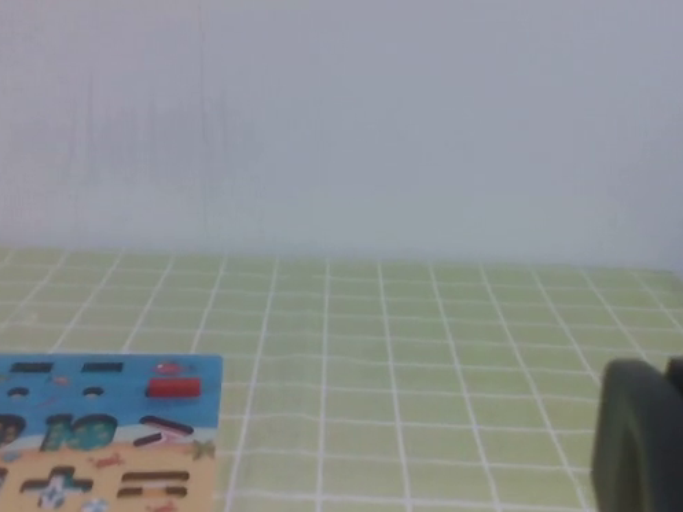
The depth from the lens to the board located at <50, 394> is 519 mm.
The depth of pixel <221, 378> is 552 mm.
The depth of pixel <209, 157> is 730 mm.
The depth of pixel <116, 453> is 465 mm.
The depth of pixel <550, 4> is 680 mm.
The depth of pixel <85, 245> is 761 mm.
